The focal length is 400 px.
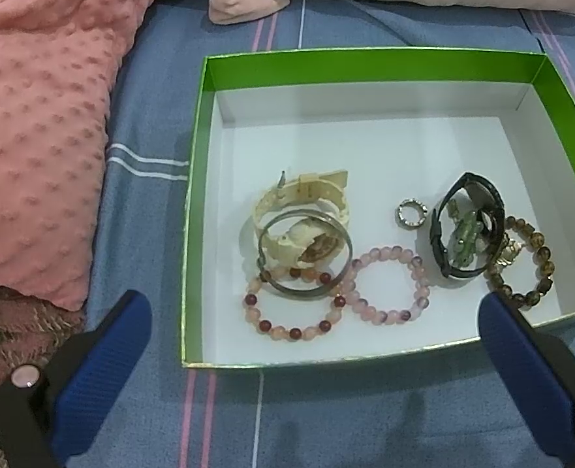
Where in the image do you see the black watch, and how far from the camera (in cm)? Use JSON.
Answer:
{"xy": [466, 227], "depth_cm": 26.2}

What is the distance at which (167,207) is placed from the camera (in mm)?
298

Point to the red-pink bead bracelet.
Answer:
(289,309)

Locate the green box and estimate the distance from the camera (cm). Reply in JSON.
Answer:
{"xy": [574, 129], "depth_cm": 23.8}

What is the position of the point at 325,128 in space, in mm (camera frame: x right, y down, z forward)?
(31, -86, 318)

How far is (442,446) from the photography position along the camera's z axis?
22.0 centimetres

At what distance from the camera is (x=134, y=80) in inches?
13.62

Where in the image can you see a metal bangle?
(305, 253)

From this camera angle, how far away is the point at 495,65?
26.7 cm

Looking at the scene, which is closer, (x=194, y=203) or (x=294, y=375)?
(x=194, y=203)

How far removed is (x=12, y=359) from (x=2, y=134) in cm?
15.2

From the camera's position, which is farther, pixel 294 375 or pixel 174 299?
pixel 174 299

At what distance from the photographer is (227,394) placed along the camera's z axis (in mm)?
243

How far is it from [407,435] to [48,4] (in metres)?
0.418

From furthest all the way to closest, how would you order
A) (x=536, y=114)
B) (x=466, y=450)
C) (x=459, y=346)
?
(x=536, y=114)
(x=466, y=450)
(x=459, y=346)

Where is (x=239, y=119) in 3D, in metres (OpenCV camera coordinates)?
(-0.040, -0.093, 0.318)

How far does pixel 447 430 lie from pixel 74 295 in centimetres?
26.5

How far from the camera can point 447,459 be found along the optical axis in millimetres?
216

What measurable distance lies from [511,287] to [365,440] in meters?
0.146

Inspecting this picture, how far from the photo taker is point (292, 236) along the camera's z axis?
0.241 meters

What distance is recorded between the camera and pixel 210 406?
0.241 m
